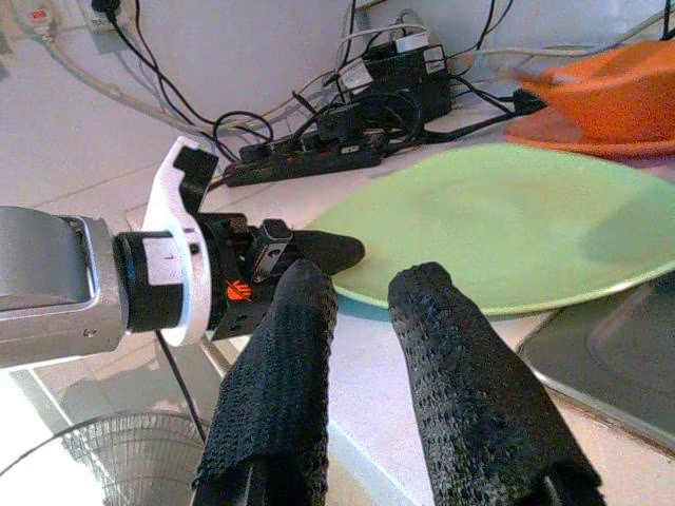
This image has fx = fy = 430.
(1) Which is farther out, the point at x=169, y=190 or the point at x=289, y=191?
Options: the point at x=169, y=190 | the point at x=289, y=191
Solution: the point at x=289, y=191
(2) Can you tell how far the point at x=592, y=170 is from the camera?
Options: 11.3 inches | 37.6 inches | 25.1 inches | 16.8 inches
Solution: 11.3 inches
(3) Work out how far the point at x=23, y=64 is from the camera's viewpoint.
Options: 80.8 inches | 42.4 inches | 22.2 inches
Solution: 22.2 inches
